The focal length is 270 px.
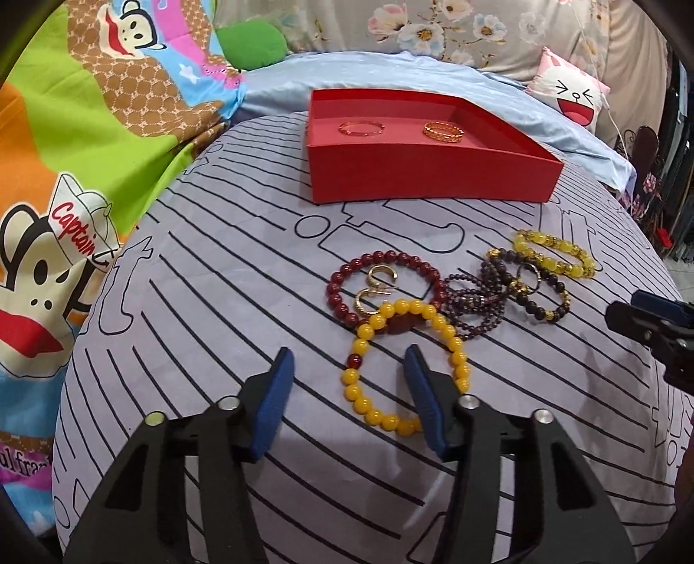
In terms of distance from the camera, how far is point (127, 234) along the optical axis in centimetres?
23.9

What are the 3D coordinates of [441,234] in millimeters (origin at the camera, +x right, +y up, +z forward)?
(68, 34, 182)

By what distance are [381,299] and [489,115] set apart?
322mm

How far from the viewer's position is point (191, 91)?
1.107 feet

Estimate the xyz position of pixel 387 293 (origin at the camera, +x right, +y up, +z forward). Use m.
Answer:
(0.023, -0.006, 0.151)

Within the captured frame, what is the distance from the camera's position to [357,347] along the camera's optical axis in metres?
0.125

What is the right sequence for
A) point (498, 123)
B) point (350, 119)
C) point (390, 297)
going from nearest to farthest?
point (390, 297) → point (498, 123) → point (350, 119)

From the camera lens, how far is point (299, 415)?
0.356ft

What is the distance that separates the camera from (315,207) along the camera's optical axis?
0.663 feet

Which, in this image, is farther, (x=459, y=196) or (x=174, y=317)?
(x=459, y=196)

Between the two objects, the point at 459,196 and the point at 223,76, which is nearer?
the point at 459,196

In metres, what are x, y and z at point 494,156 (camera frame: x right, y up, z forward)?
(0.118, 0.101, 0.174)

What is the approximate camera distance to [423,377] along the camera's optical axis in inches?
3.68

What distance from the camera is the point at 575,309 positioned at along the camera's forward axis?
0.458ft

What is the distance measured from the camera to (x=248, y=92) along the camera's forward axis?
0.413 metres

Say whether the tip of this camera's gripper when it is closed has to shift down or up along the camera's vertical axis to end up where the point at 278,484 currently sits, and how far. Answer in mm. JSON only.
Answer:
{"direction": "down", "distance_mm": 52}

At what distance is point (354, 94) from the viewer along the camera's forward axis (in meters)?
0.324

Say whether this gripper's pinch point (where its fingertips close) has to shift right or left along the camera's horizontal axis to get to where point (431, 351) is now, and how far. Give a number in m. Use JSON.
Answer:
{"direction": "right", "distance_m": 0.044}

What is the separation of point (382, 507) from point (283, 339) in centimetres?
9.5

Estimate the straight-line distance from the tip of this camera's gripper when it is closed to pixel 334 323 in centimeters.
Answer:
1.7

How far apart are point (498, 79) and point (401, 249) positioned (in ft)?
4.383

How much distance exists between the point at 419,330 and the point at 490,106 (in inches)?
22.26

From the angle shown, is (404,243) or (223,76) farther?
(223,76)

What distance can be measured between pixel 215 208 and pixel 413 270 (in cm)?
17.1

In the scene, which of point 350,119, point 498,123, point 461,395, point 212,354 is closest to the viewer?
point 461,395

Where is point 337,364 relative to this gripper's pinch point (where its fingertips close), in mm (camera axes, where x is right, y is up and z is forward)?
(-4, -5, -5)

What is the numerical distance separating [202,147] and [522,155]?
1.391 feet
